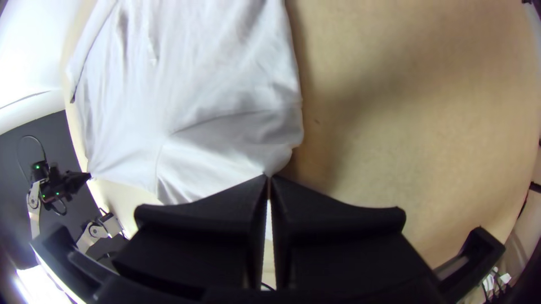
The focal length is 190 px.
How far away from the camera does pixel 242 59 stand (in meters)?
0.138

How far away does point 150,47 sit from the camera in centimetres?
17.4

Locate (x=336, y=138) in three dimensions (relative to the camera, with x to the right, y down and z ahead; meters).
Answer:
(0.048, 0.007, 0.133)

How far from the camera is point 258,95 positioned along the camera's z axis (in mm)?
140

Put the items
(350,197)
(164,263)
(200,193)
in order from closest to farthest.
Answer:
(164,263), (350,197), (200,193)

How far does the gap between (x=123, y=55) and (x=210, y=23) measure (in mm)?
160

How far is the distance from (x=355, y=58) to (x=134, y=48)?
9.61 inches

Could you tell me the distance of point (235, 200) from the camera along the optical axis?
2.42 inches

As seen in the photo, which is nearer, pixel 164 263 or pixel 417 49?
pixel 164 263

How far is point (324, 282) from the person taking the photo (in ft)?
0.088

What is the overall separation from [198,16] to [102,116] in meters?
0.286

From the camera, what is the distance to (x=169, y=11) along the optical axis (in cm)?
15.4

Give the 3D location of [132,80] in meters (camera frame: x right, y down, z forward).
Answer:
(-0.177, -0.063, 0.199)

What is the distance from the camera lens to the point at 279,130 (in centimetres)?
13.7

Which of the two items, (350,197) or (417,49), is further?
(350,197)

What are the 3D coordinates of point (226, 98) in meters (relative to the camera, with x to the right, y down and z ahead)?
(-0.034, -0.024, 0.150)

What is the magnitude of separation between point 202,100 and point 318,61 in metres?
0.100

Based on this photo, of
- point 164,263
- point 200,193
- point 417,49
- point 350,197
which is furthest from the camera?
point 200,193

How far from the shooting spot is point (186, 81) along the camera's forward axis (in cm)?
16.0

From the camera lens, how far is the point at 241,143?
0.486ft

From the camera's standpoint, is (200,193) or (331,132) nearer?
(331,132)

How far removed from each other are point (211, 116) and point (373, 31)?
14.3cm

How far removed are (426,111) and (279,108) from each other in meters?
0.108
